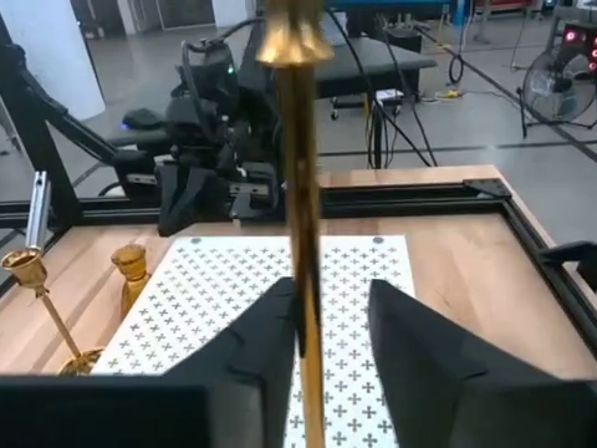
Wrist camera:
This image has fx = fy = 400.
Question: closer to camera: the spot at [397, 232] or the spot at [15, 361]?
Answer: The spot at [15, 361].

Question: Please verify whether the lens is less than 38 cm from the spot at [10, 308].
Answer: No.

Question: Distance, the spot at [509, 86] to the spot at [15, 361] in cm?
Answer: About 438.7 cm.

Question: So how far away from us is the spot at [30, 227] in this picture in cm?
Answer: About 63.7 cm.

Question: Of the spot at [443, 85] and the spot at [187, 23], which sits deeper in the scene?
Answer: The spot at [187, 23].

